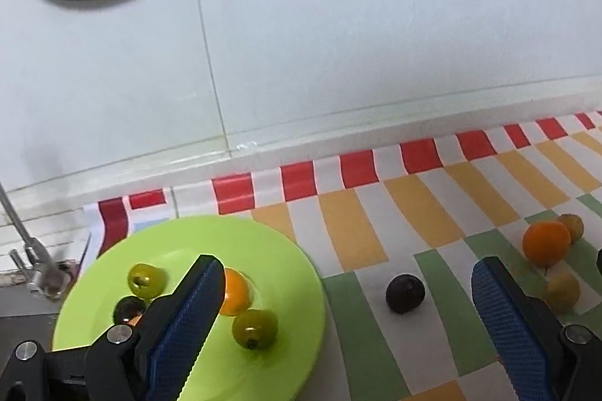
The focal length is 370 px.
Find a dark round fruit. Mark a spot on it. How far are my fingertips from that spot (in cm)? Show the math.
Where the fingertips would meet: pixel (347, 258), depth ≈ 13.1 cm
Dark round fruit: pixel (406, 291), depth ≈ 23.8 cm
Forward = object depth − fingertip depth = 23.8 − 13.1 = 10.7 cm
Right of the fingertips ≈ 4.0 cm
Down from the fingertips ≈ 5.4 cm
Total distance = √(forward² + right² + down²) = √(10.7² + 4.0² + 5.4²) = 12.6 cm
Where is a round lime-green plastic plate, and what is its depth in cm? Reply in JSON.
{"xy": [234, 391], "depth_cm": 18.7}
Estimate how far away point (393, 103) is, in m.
0.407
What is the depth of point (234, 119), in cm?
36.0
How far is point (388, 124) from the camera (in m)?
0.409
